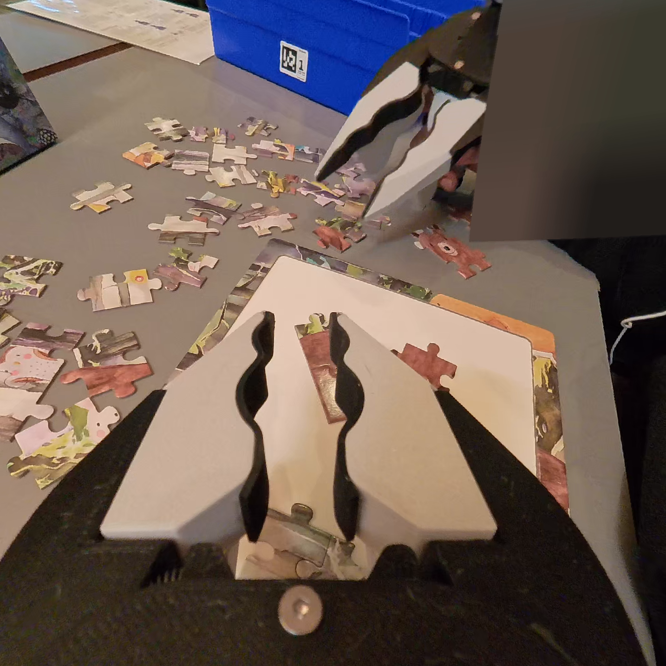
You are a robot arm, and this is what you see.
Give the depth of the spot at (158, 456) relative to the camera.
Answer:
0.073 m
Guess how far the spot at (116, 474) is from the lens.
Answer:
0.068 m
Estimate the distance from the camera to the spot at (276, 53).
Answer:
0.464 m
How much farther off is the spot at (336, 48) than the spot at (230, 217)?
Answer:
0.124 m
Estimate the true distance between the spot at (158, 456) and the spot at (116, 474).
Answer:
0.008 m
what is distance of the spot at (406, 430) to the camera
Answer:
0.084 m
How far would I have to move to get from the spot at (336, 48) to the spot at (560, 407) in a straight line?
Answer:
0.418 m
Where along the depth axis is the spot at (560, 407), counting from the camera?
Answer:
0.235 m
